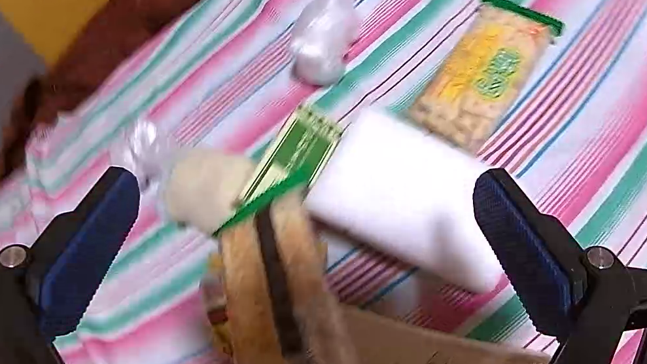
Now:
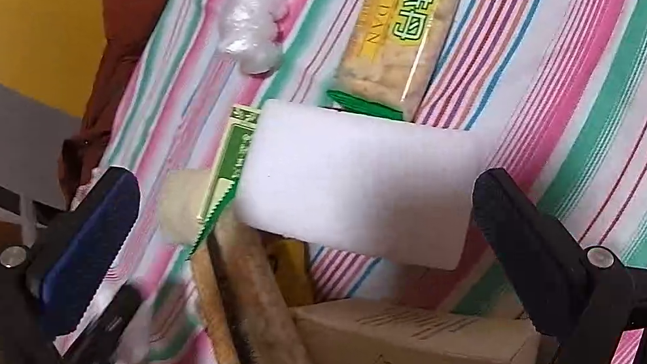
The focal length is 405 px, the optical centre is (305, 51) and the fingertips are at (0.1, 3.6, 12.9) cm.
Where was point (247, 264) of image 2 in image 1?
[309, 252]
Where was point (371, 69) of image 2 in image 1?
[448, 110]
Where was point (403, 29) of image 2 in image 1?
[484, 86]
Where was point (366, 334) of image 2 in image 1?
[421, 333]
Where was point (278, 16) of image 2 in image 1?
[352, 38]
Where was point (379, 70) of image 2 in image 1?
[455, 112]
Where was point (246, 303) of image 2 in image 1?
[304, 290]
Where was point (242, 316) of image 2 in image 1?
[297, 302]
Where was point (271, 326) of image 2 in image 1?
[330, 316]
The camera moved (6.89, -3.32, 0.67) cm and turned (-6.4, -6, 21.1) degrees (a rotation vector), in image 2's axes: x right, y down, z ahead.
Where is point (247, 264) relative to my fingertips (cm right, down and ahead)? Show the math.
Match in image 1: (309, 252)
Lens distortion: too large to triangulate
Depth by eye ~ 15.3 cm
Right of the camera ~ -2.4 cm
Down from the camera ~ 9.0 cm
From the fingertips = (right, down, depth) - fingertips = (-2.4, 9.0, 15.3) - (0.1, 3.6, 12.9) = (-2.5, 5.4, 2.4) cm
Between the fingers? no
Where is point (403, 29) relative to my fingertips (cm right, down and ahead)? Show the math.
Match in image 1: (484, 86)
Lens distortion: too large to triangulate
Depth by eye ~ 18.6 cm
Right of the camera = (x - centre x) * depth / focal length = (403 - 305) * 18.6 / 405 = 4.5 cm
Down from the camera = (y - centre y) * depth / focal length = (29 - 51) * 18.6 / 405 = -1.0 cm
From the fingertips = (right, down, depth) - fingertips = (4.5, -1.0, 18.6) - (0.1, 3.6, 12.9) = (4.4, -4.6, 5.7) cm
Between the fingers? no
